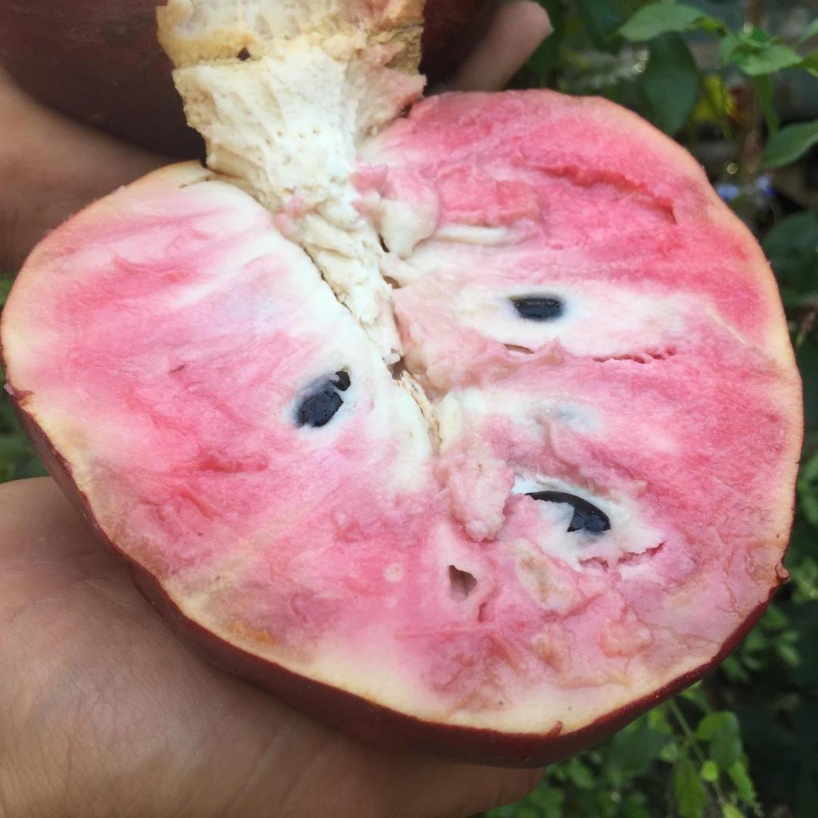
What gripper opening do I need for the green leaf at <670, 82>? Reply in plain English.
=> Maybe 23 millimetres.
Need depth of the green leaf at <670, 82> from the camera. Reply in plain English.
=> Estimated at 472 millimetres.
